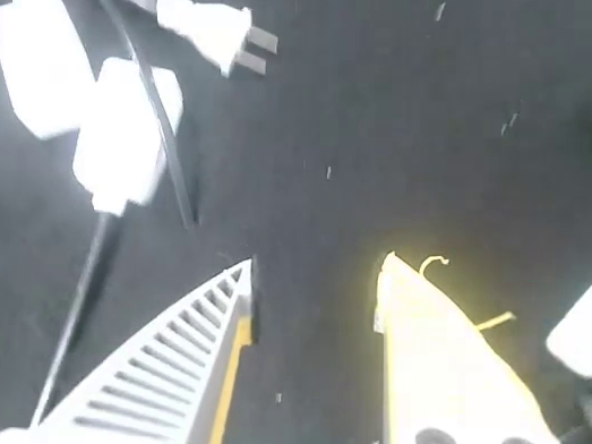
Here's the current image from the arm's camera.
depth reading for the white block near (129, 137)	193 mm
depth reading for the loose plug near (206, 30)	216 mm
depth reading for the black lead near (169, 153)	195 mm
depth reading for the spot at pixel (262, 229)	211 mm
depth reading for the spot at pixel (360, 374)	200 mm
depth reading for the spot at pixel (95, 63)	221 mm
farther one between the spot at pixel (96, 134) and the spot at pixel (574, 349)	The spot at pixel (96, 134)
